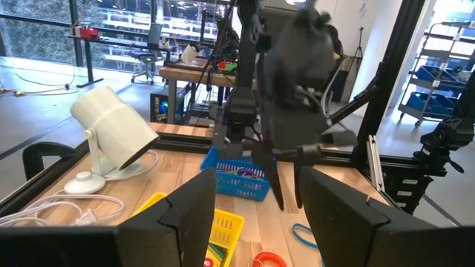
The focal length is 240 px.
> Can you say whether the gripper must move left to come in line with the yellow bin at pixel (228,222), which is not moving?
[A] Yes
[B] No
[A] Yes
> Gripper should close in on the yellow bin at pixel (228,222). Down or up in the image?
[A] up
[B] down
[B] down
> What 3D move in camera directions (left/right, up/down, forward/back) takes the yellow bin at pixel (228,222) to the position of the blue bin at pixel (249,188)?
[A] right: 3.8 cm; down: 2.5 cm; forward: 12.0 cm
[B] left: 3.8 cm; down: 2.5 cm; forward: 12.0 cm
[C] right: 3.8 cm; up: 2.5 cm; forward: 12.0 cm
[D] left: 3.8 cm; up: 2.5 cm; forward: 12.0 cm
[C] right: 3.8 cm; up: 2.5 cm; forward: 12.0 cm
